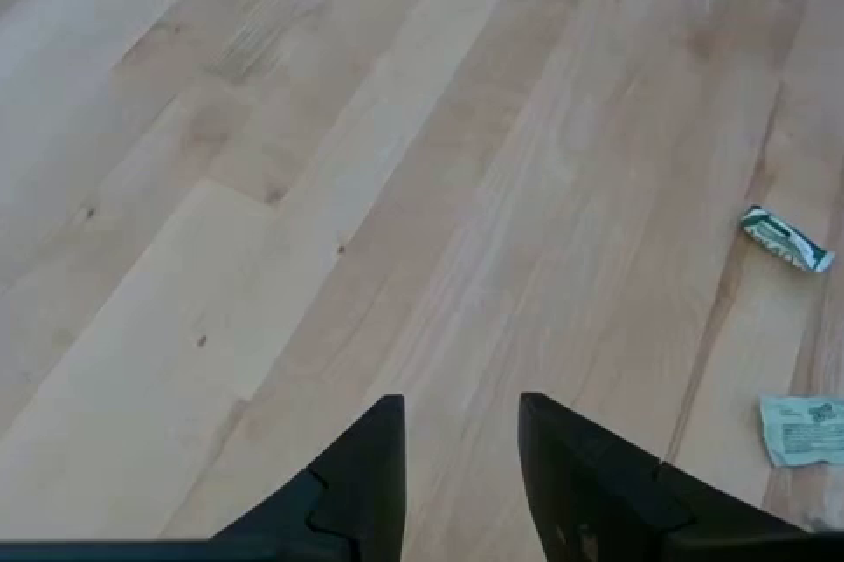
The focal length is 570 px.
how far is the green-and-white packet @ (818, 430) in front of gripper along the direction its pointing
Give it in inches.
5.5
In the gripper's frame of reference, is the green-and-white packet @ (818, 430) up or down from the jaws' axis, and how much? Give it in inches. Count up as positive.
-3.5
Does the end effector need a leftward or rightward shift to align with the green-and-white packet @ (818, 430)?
right
